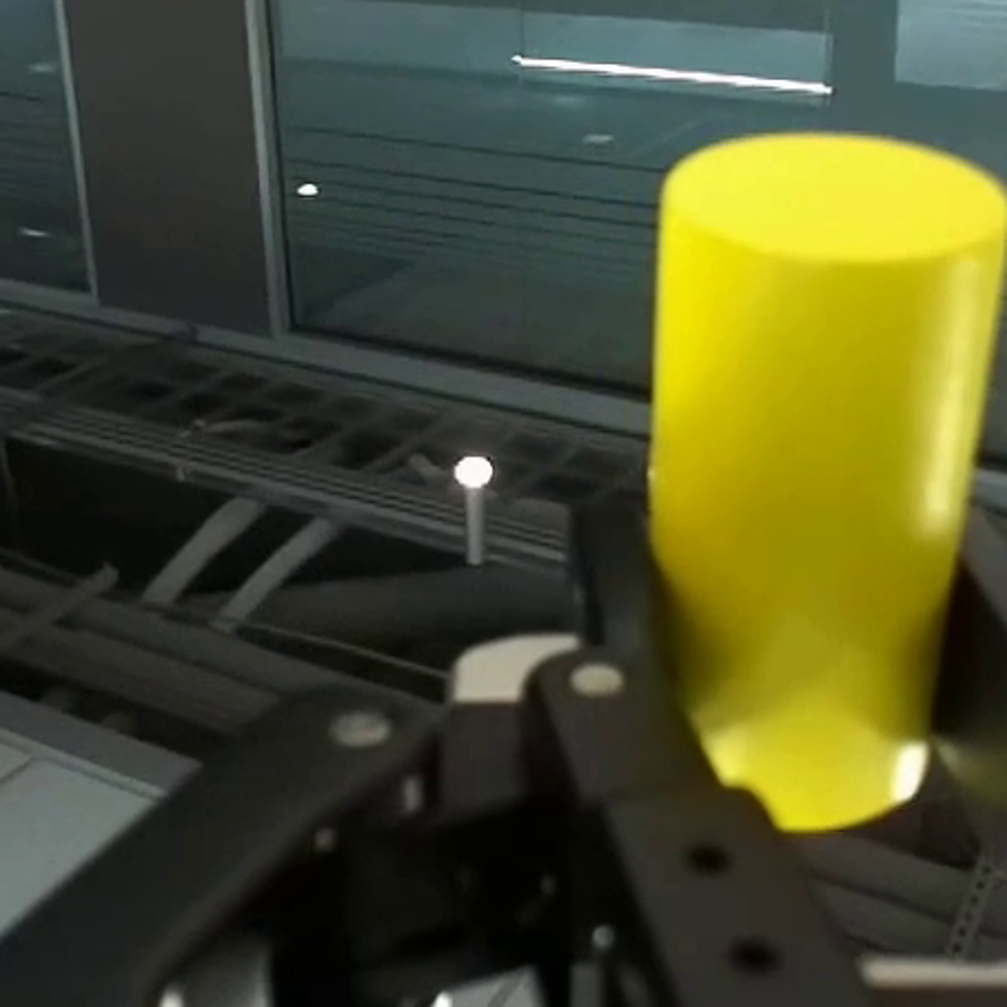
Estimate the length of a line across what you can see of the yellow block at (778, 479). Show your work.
Real span ≈ 2.8 cm
Edges: (647, 468), (967, 497)
Span in the image = √((967 − 647)² + (497 − 468)²) = 321 px
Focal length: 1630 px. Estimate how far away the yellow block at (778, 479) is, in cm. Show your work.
Depth = focal length × real span / span in the image = 1630 × 2.8 / 321 = 14.2 cm
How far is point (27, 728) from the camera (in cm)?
324.6
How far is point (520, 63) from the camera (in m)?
3.87
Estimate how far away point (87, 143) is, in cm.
441.4
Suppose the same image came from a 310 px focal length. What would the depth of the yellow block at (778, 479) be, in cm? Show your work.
Depth = focal length × real span / span in the image = 310 × 2.8 / 321 = 2.7 cm
